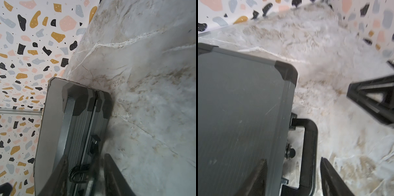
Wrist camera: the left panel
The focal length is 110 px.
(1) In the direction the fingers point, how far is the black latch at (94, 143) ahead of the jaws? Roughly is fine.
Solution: About 9 cm along the axis.
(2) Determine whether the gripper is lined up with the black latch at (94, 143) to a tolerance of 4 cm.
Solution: No.
